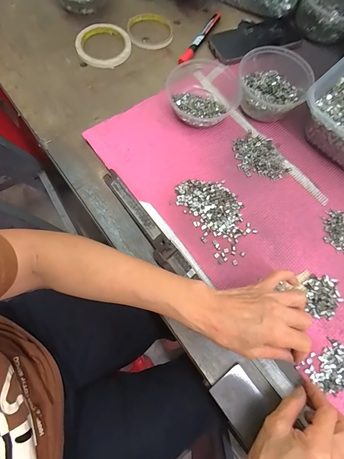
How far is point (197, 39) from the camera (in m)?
0.507
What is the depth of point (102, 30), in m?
0.497
